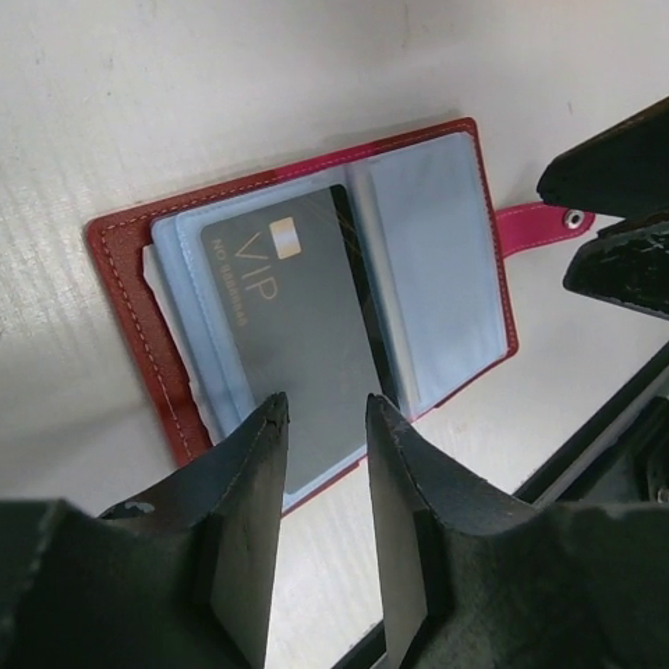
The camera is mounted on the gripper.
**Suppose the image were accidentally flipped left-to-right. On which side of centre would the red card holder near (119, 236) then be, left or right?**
Right.

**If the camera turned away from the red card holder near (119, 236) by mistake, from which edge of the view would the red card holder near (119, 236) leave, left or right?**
Left.

